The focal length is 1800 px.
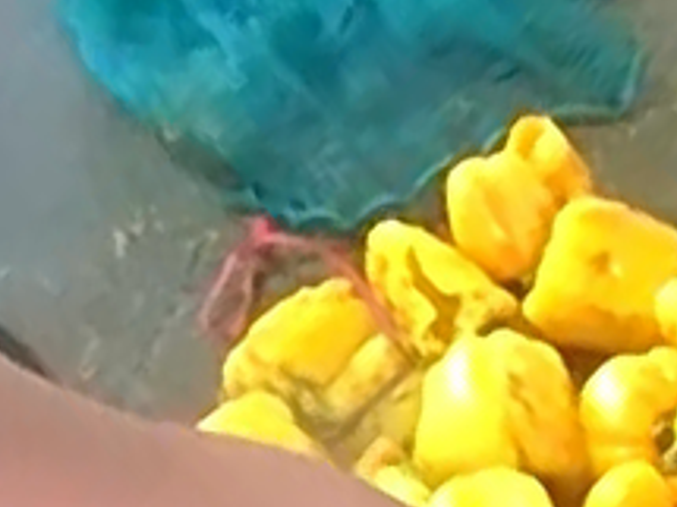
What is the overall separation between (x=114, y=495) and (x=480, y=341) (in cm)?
68.5

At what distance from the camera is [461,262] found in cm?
112.7

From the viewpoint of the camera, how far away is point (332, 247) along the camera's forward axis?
46.77 inches

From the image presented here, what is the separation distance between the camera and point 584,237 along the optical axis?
110.1cm

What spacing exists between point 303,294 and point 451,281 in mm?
114

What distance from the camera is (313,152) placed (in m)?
1.244

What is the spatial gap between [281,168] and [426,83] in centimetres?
14.6

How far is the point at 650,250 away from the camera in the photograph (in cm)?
107.6

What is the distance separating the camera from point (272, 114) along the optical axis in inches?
50.04

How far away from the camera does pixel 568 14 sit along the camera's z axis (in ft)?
4.446

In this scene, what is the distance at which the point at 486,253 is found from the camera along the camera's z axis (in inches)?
44.97

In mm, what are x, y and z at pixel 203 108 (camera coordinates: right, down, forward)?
(-98, -105, 1301)

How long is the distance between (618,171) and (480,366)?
319 mm

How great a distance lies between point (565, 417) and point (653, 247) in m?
0.143

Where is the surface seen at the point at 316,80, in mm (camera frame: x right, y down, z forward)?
(-17, -130, 1346)

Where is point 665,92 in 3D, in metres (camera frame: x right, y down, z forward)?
(0.249, -0.122, 1.360)

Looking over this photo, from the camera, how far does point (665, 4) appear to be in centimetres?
147.4

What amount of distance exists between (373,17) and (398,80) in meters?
0.061
